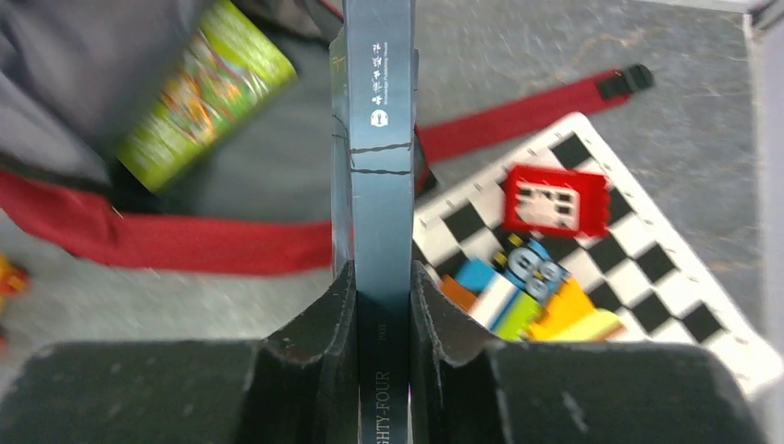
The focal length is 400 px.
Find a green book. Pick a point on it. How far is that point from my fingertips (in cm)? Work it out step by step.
Where the fingertips would meet: pixel (385, 268), depth ≈ 15.0 cm
Green book: pixel (235, 68), depth ≈ 41.9 cm
Ahead = object depth − fingertip depth = 41.9 − 15.0 = 26.9 cm
Right of the fingertips ≈ -16.1 cm
Down from the fingertips ≈ -17.9 cm
Total distance = √(ahead² + right² + down²) = √(26.9² + (-16.1)² + (-17.9)²) = 36.1 cm
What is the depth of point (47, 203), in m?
0.389
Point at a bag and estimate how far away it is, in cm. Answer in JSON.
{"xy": [275, 168], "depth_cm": 43.2}
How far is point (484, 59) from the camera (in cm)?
47.6
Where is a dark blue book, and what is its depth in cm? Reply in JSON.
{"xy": [371, 51], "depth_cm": 9.2}
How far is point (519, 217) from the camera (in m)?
0.433
